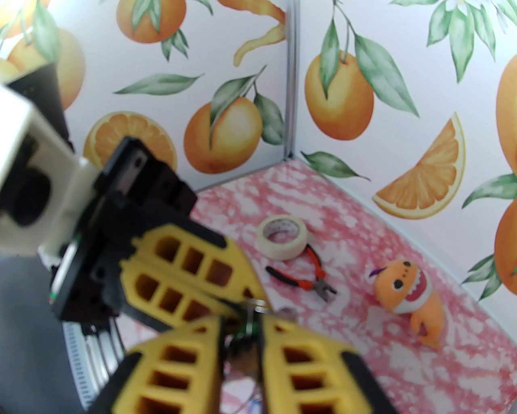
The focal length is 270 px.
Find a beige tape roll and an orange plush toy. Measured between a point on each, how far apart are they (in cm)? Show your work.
Beige tape roll: at (279, 223), depth ≈ 64.1 cm
Orange plush toy: at (402, 288), depth ≈ 40.8 cm
Gap across the image ≈ 23.5 cm
Depth gap = 64.1 - 40.8 = 23.3 cm
Straight-line distance = sqrt(gap across the image^2 + depth gap^2) = sqrt(23.5^2 + 23.3^2) = 33.1 cm
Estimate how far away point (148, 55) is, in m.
0.592
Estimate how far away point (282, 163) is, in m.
0.918
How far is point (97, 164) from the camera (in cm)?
67.7
